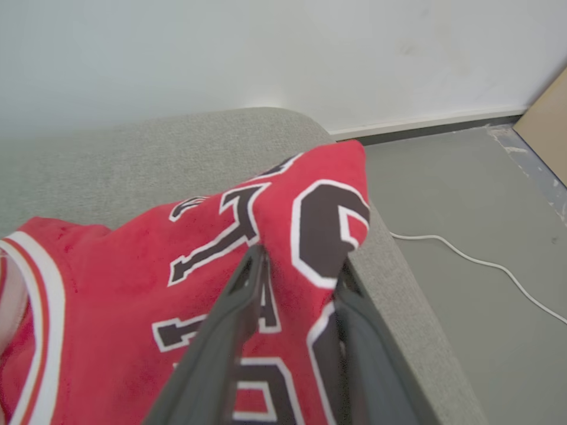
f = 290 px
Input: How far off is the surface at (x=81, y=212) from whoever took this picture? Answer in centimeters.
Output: Approx. 26.1 centimeters
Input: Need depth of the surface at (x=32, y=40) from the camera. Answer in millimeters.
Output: Approx. 397 millimeters
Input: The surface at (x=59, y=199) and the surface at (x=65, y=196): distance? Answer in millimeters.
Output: Approx. 5 millimeters
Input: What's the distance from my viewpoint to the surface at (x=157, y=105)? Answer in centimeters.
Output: Approx. 53.6 centimeters
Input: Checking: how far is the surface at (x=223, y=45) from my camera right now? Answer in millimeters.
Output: Approx. 474 millimeters
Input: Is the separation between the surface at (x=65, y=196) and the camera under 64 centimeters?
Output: Yes
